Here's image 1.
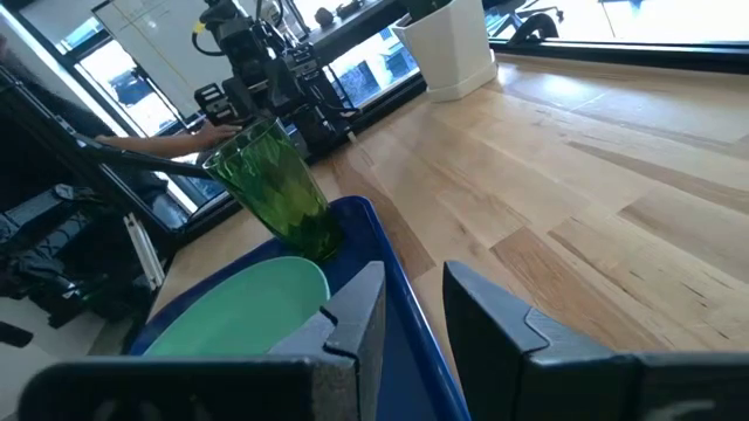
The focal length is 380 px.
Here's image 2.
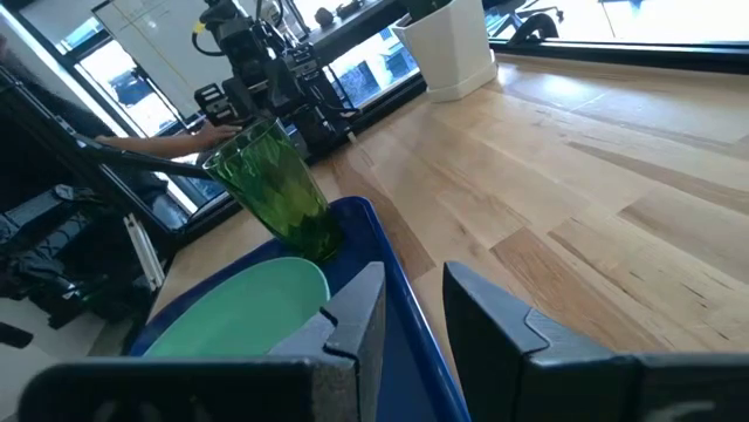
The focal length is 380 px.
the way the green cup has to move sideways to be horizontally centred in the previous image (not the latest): right.
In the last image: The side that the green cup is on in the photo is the left.
